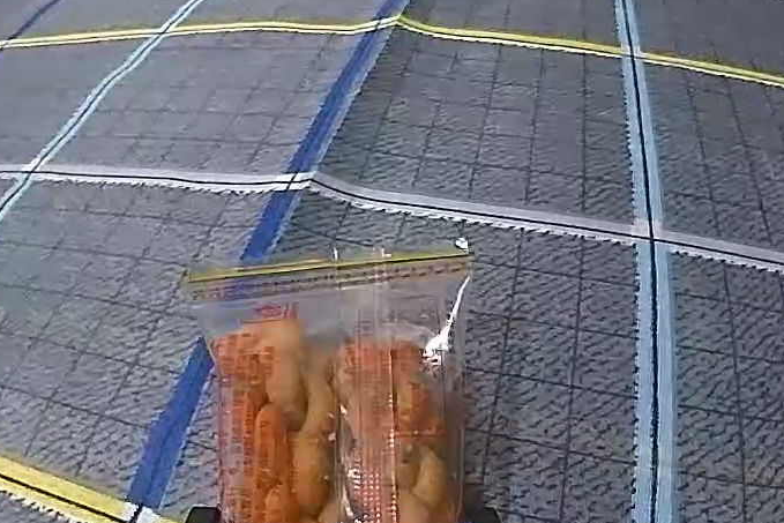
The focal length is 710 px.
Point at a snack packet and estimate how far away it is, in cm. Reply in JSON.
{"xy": [338, 371], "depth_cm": 13.0}
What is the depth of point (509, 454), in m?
0.141
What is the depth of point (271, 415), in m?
0.125
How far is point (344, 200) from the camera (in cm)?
19.9
